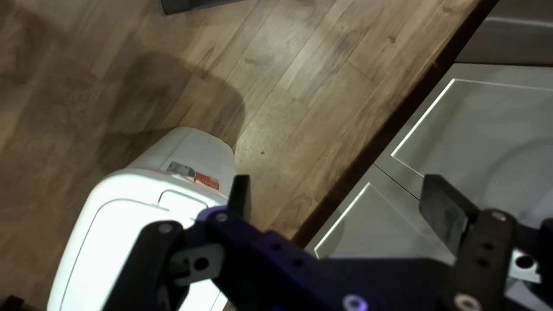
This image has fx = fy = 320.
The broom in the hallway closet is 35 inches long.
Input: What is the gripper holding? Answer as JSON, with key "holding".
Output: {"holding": null}
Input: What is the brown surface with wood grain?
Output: A wooden floor
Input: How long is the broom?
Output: 35 inches
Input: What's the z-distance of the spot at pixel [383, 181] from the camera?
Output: approx. 0.998m
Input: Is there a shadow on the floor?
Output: Yes, there is.
